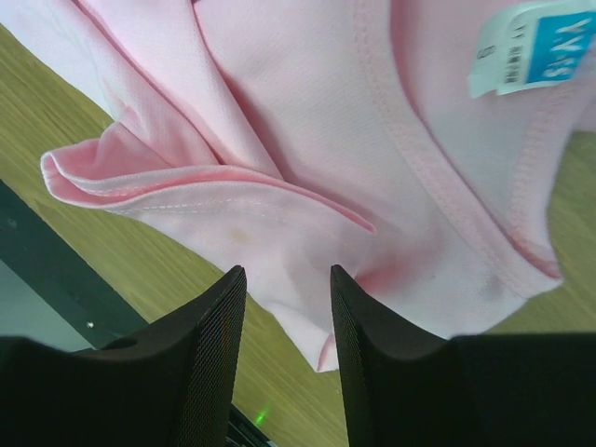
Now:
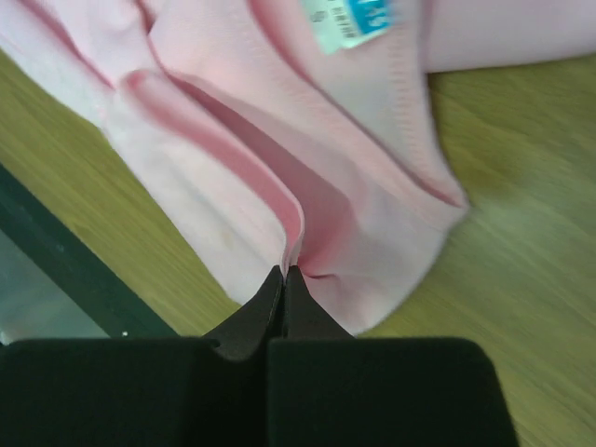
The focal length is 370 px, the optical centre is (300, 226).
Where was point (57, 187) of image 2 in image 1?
[15, 156]
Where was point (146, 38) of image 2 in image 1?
[186, 6]
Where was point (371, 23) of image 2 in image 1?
[547, 73]
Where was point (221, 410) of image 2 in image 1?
on the gripper
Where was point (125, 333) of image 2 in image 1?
[90, 324]
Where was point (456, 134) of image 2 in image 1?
[574, 199]
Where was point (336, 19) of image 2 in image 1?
[510, 60]
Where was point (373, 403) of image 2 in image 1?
on the gripper
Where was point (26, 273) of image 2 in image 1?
out of view
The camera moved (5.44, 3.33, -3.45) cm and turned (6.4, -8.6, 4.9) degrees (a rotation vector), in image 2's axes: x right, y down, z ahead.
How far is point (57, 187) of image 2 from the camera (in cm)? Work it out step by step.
Match in image 1: (15, 156)
Lens distortion: small
Corrected for the turn = (15, 156) rotated by (-6.4, 8.6, -4.9) degrees = (95, 222)
Parallax in x = 95 - 57 = 38 px
Pixels from centre = 95 - 300 = -205 px
Depth = (focal length * move right - pixels from centre * move ahead) / parallax = (370 * 5.44 - (-205) * (-3.45)) / 38 = (2012.8 - 707.25) / 38 = 1305.55 / 38 = 34.4 cm
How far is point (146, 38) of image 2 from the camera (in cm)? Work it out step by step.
Match in image 1: (186, 6)
Lens distortion: small
Corrected for the turn = (186, 6) rotated by (-6.4, 8.6, -4.9) degrees = (234, 72)
Parallax in x = 234 - 146 = 88 px
Pixels from centre = 234 - 300 = -66 px
Depth = (focal length * move right - pixels from centre * move ahead) / parallax = (370 * 5.44 - (-66) * (-3.45)) / 88 = (2012.8 - 227.7) / 88 = 1785.1 / 88 = 20.3 cm
